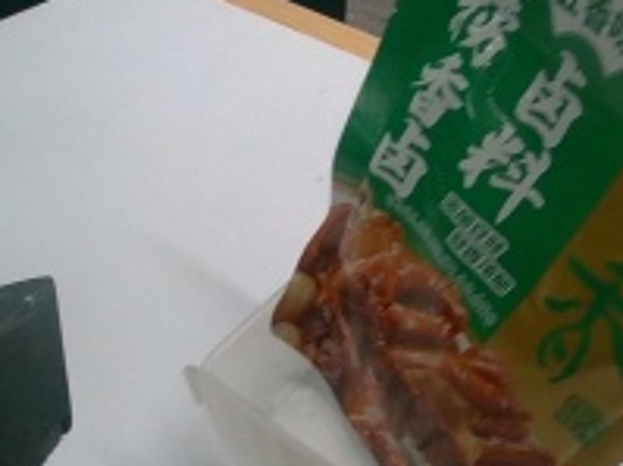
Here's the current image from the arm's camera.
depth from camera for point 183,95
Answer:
approximately 0.506 meters
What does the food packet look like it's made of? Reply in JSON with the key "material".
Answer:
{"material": "plastic"}
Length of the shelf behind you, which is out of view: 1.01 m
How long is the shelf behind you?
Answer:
The shelf behind me is 1.01 m long.
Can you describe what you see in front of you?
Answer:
A green and gold food packet with Chinese writing and a picture of brownish-red food is on the right over a white surface, with part of a dark object at the lower left.
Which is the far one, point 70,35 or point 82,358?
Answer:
point 70,35
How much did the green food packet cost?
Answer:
Can't tell from the photo.
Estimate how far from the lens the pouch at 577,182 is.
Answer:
approximately 0.185 meters
